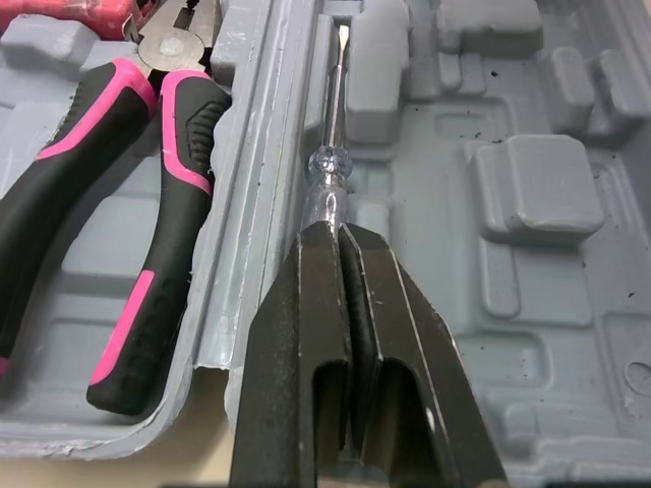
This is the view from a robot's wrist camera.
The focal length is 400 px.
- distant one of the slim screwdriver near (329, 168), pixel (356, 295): The slim screwdriver near (329, 168)
